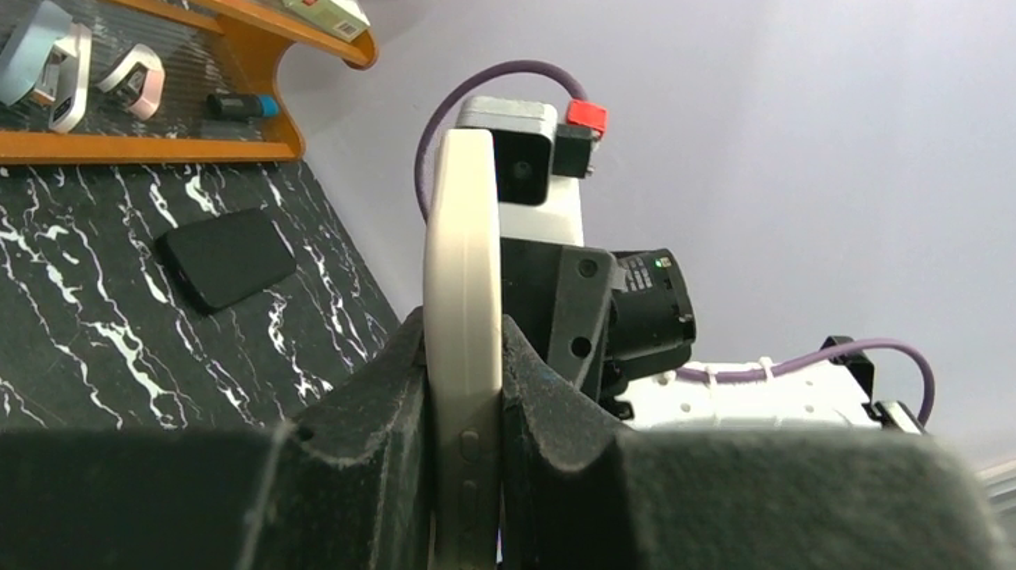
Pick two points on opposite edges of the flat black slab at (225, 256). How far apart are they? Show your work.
True size ~ 7.9 cm
Edges: (207, 219), (246, 297)
Apparent size = sqrt((246 - 207)**2 + (297 - 219)**2) = 87 px
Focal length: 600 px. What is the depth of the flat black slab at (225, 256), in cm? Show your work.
Depth = focal length * true size / apparent size = 600 * 7.9 / 87 = 54.5 cm
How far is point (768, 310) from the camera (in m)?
0.726
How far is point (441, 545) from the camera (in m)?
0.104
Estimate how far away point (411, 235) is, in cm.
80.7
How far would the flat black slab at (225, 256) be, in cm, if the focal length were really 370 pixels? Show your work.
Depth = focal length * true size / apparent size = 370 * 7.9 / 87 = 33.6 cm
